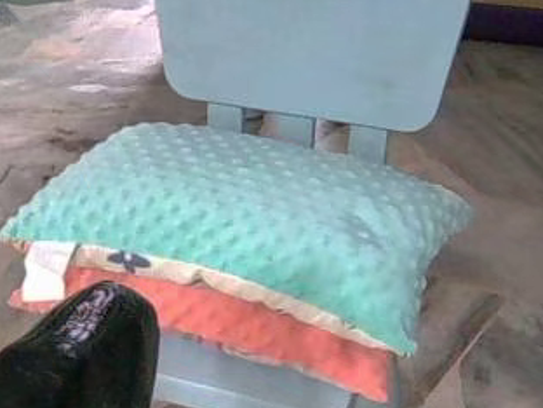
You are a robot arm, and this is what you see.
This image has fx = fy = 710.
Query: The spot at (248,283) — depth in millimetres?
Result: Approximately 690 mm
Query: Between the spot at (248,283) and the spot at (141,312), what's the distance in millimetres?
Result: Approximately 593 mm
Query: The spot at (310,199) from the spot at (288,292), distance in millimetres?
Result: Approximately 104 mm
Query: Depth reading at the spot at (310,199) in millimetres?
Result: Approximately 726 mm
Query: How far from the camera would you say the spot at (101,386) is in millimetres?
Result: Approximately 81 mm
Query: Give me the direct distance from the spot at (138,149) to the spot at (486,374). In millimetres, please.
Result: Approximately 681 mm
Query: At what distance from the camera does the spot at (288,292) appear in millimetres?
Result: Approximately 675 mm
Query: For this image, determine the depth of the spot at (138,149). In millimetres, please.
Result: Approximately 820 mm
